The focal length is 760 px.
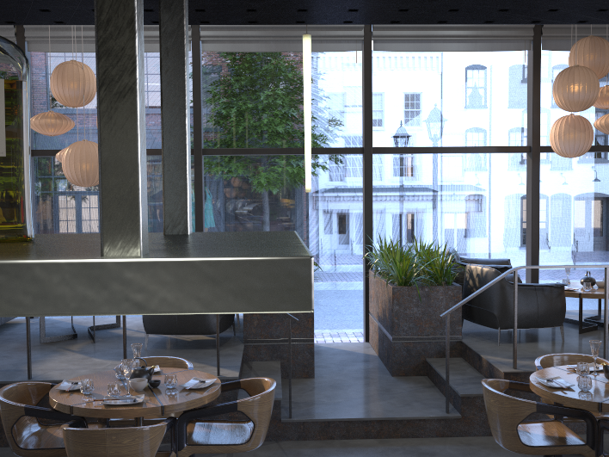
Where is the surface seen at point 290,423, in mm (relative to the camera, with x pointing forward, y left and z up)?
(6165, 115, -1587)

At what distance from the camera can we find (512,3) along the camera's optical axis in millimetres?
1292

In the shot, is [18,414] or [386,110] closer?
[18,414]

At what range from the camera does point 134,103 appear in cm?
56

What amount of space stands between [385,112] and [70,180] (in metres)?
19.7

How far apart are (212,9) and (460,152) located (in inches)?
330

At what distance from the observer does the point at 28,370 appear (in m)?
6.07

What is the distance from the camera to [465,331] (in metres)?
8.05

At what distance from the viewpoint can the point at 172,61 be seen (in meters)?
0.88

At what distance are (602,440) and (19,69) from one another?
14.7 ft

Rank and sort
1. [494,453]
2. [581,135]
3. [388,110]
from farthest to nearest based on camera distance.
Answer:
1. [388,110]
2. [581,135]
3. [494,453]

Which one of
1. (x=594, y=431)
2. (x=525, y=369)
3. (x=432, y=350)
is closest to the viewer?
(x=594, y=431)

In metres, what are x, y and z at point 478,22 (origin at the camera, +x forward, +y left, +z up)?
(1.44, -0.33, 0.38)

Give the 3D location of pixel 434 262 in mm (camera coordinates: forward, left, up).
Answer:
(7747, -1323, -351)

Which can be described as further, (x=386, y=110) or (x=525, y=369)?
(x=386, y=110)

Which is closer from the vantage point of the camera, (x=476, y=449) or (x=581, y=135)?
(x=476, y=449)

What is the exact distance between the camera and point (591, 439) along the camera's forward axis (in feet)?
15.2

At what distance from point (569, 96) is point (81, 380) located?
18.5 feet

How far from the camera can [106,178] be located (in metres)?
0.56

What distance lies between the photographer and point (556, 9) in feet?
4.78

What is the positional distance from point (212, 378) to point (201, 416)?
49cm

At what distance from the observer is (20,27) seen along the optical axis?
9.07 metres

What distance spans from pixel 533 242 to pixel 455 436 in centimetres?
390
